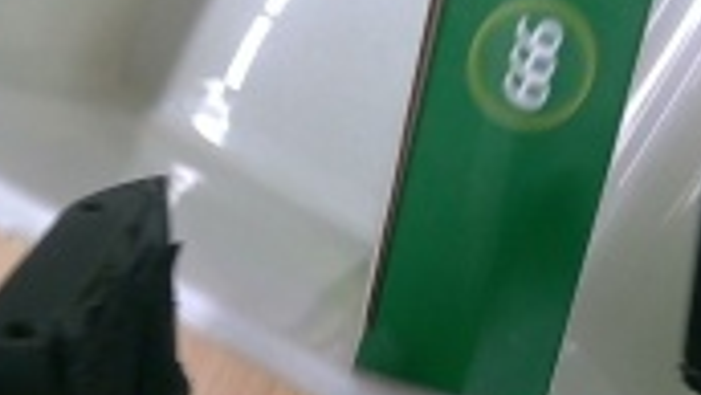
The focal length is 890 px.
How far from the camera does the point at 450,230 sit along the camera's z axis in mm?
135

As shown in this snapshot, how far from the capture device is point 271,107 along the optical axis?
264 millimetres

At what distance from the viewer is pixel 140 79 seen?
264mm

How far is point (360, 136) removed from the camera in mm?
262

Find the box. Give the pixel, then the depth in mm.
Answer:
(544, 63), 131 mm

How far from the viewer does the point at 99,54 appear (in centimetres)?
25.5

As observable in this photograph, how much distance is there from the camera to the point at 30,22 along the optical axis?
21.6 centimetres

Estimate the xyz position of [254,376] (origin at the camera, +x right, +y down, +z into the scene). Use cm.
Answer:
(-2.9, 5.5, 27.0)

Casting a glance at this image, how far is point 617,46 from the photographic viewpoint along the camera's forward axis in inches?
5.13

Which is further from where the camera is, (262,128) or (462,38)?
(262,128)

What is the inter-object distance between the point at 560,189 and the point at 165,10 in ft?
0.54

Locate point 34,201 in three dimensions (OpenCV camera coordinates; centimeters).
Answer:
(-5.1, 0.1, 14.2)

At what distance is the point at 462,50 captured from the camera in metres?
0.13

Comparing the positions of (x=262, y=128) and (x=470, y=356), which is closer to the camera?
(x=470, y=356)

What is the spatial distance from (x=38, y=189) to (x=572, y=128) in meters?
0.09

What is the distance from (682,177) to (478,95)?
14.6cm

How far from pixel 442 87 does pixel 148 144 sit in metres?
0.14
